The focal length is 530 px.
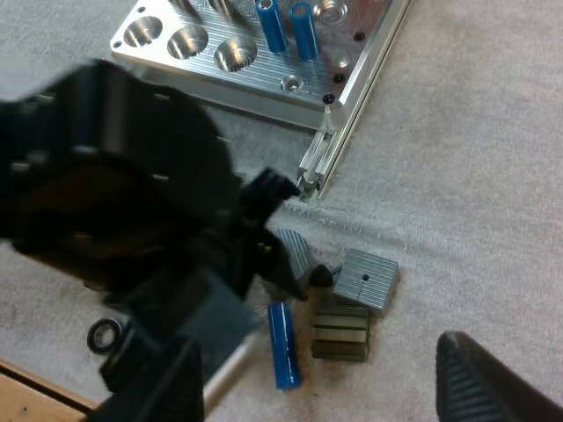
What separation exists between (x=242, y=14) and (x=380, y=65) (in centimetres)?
13.8

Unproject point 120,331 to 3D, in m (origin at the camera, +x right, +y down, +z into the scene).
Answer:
(-0.140, 0.094, 0.450)

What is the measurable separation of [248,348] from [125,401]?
16.2 cm

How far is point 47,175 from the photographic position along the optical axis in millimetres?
201

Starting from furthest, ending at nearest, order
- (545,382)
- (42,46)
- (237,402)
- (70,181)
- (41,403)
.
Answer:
(42,46), (41,403), (237,402), (545,382), (70,181)

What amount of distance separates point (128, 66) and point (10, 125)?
34.0cm

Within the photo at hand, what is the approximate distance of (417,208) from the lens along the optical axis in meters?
0.451

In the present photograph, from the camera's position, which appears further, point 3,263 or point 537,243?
point 3,263

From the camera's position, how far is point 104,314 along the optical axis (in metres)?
0.465

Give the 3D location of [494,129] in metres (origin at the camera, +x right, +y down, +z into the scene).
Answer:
(0.179, -0.078, 0.468)

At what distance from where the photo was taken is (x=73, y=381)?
445 millimetres

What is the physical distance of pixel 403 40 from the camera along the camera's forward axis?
20.76 inches

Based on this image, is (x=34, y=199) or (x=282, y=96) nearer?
(x=34, y=199)

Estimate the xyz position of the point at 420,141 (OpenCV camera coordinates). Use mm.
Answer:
(117, -70, 477)

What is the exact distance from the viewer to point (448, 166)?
1.514 ft

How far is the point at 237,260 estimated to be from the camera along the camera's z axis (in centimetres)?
30.9

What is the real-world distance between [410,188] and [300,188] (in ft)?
0.311

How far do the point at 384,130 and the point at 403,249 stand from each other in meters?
0.118

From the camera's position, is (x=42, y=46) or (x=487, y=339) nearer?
(x=487, y=339)

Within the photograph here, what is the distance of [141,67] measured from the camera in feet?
1.701

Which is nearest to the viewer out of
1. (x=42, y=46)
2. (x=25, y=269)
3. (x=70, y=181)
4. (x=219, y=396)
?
(x=70, y=181)

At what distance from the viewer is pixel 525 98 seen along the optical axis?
475 millimetres

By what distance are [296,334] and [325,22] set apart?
0.902 feet
